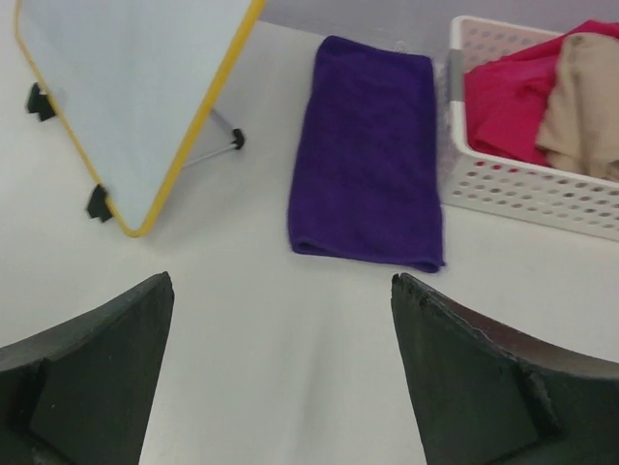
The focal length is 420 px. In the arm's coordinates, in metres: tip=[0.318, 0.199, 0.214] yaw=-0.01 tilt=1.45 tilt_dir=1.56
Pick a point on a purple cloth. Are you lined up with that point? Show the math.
Purple cloth: pixel (365, 203)
Spot straight below the gripper: (265, 395)
Gap right in the image ≈ 0.091 m
Gap up in the image ≈ 0.174 m
Image right, in the arm's axes = (cos(yaw), sin(yaw)) = (cos(-0.01), sin(-0.01)) = (1.000, -0.010)
Image up, in the arm's axes = (-sin(yaw), cos(yaw)) = (0.010, 1.000)
Move = gap right × image right + gap up × image up = 0.091 × (1.000, -0.010) + 0.174 × (0.010, 1.000) = (0.093, 0.173) m
New position = tip + move = (0.318, 0.199) + (0.093, 0.173) = (0.411, 0.372) m
Length of the move = √(0.093² + 0.173²) = 0.196 m
Lined up (within 0.02 m)? 0.196 ≥ 0.02, so no
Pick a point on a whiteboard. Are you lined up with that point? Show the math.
Whiteboard: pixel (132, 58)
Spot straight below the gripper: (265, 395)
Gap right in the image ≈ -0.114 m
Gap up in the image ≈ 0.224 m
Image right, in the arm's axes = (cos(yaw), sin(yaw)) = (cos(-0.01), sin(-0.01)) = (1.000, -0.010)
Image up, in the arm's axes = (-sin(yaw), cos(yaw)) = (0.010, 1.000)
Move = gap right × image right + gap up × image up = -0.114 × (1.000, -0.010) + 0.224 × (0.010, 1.000) = (-0.112, 0.225) m
New position = tip + move = (0.318, 0.199) + (-0.112, 0.225) = (0.206, 0.424) m
Length of the move = √((-0.112)² + 0.225²) = 0.251 m
Lined up (within 0.02 m)? 0.251 ≥ 0.02, so no
